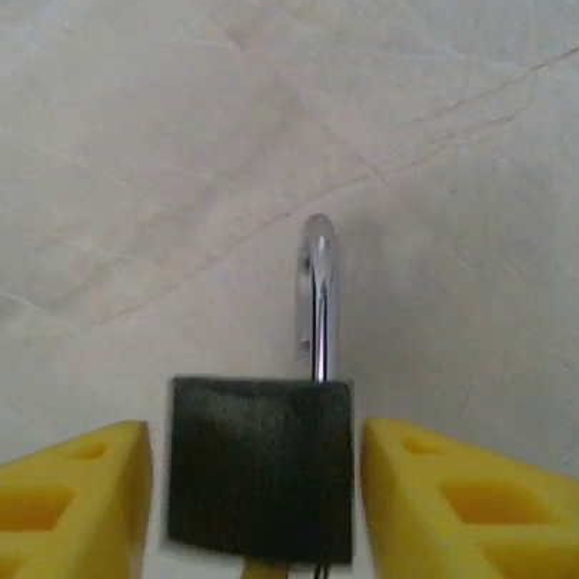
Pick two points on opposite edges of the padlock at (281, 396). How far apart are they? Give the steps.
True size ≈ 2.9 cm
Opposite edges: (173, 396), (352, 396)
Size in the image = 352 − 173 = 179 px
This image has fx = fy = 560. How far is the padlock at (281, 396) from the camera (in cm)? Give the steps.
Depth = focal length × true size / size in the image = 560 × 2.9 / 179 = 9.1 cm
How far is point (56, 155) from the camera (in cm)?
15.5
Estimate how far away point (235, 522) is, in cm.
8.5
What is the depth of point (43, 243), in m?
0.16
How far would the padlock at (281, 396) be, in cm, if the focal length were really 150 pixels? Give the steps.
Depth = focal length × true size / size in the image = 150 × 2.9 / 179 = 2.4 cm
